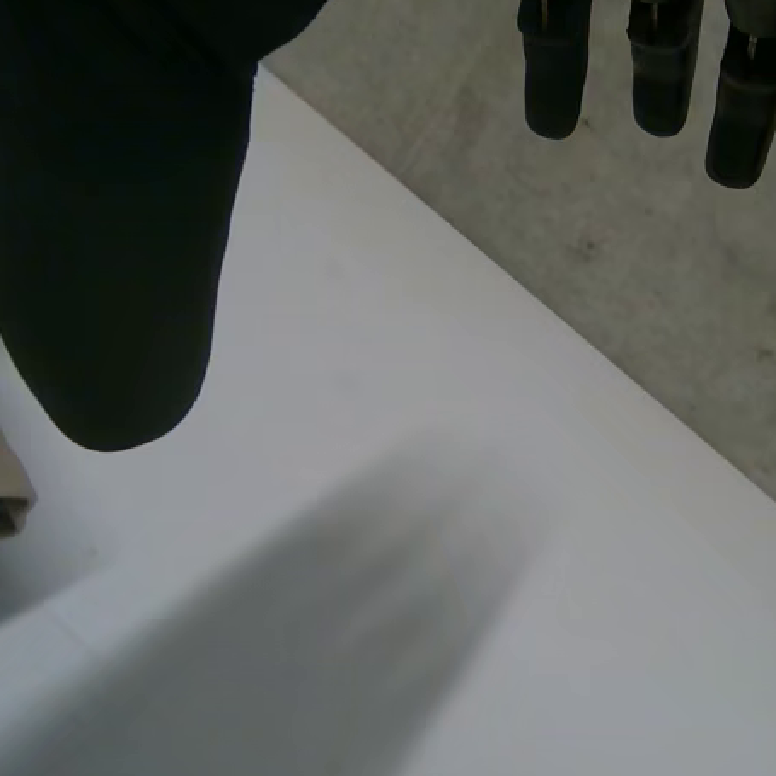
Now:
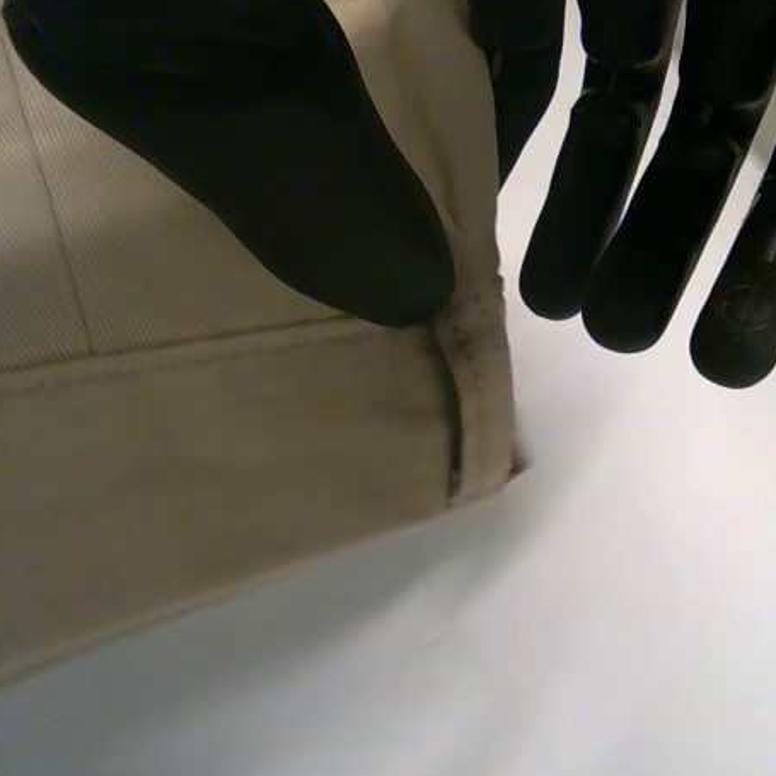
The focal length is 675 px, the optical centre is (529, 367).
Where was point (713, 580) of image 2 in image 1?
[504, 671]
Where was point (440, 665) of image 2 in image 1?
out of view
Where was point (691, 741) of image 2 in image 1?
out of view
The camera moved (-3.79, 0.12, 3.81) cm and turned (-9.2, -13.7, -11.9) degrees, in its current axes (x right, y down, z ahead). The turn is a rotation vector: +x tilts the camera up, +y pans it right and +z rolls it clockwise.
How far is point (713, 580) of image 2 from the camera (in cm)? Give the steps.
In image 1: (504, 671)
Lens distortion: small
Without the rotation = (504, 671) rotated by (9.2, 13.7, 11.9) degrees = (614, 556)
Shift in x = 614 - 713 = -99 px
Pixels from centre = 614 - 529 = 85 px
Depth = (focal length · move right - pixels from centre · move ahead) / shift = (675 · (-3.79) - 85 · 3.81) / (-99) = (-2558.25 - 323.85) / (-99) = -2882.1 / (-99) = 29.1 cm
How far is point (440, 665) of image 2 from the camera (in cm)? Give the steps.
In image 1: out of view, so can't triangulate
Depth ≈ 21.8 cm
